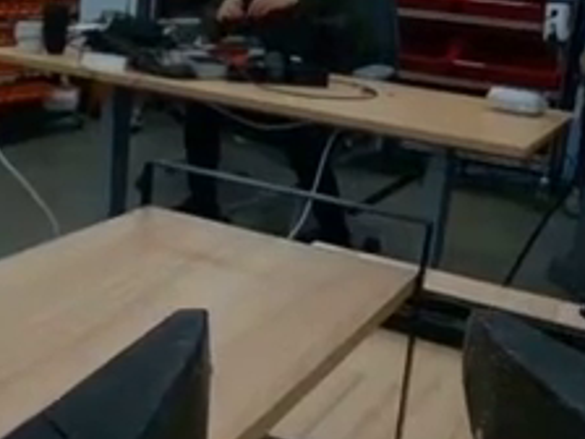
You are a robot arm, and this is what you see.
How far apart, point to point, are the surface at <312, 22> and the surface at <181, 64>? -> 0.52 meters.
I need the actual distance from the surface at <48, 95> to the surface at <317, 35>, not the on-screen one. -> 2.32 meters.
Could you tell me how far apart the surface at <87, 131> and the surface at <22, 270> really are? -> 4.59 meters.
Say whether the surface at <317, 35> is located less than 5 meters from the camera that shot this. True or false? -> True.
